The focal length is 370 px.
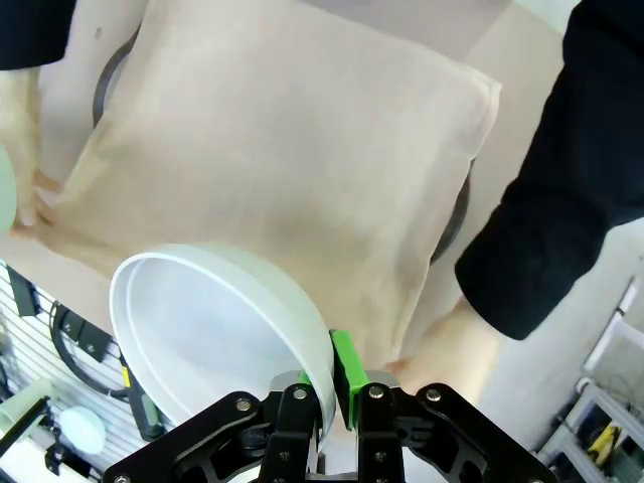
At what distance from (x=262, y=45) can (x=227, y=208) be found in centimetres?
17.7

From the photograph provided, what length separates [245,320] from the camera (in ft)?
0.504

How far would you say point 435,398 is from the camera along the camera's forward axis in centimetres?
10.0

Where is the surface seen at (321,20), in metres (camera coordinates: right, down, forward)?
(-0.006, -0.233, 0.322)

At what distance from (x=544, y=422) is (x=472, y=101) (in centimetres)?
175.6

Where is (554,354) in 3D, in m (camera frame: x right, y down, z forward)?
(1.016, 0.469, 1.364)

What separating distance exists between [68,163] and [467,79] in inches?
18.74

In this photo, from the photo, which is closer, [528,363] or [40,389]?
[40,389]

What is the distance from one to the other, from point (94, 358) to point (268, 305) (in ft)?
2.126

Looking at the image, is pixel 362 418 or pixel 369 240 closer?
pixel 362 418

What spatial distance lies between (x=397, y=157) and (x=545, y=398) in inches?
64.25

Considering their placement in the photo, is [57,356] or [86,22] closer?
[86,22]

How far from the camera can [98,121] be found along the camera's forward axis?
1.106 feet

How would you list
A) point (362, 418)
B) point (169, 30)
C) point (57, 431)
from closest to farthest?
point (362, 418) → point (169, 30) → point (57, 431)

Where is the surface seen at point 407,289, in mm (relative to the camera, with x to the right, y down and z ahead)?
(85, 42, 379)

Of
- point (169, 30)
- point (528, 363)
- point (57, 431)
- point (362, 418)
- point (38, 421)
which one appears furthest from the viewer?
point (528, 363)

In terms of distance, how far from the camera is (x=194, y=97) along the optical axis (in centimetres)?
34.9

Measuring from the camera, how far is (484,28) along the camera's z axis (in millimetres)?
333

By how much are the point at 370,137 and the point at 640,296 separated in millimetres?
1805

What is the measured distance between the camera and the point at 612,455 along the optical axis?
3.899ft

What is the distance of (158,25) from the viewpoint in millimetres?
319

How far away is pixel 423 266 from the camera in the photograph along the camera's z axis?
368 mm

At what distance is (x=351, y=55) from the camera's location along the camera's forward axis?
33.7 centimetres
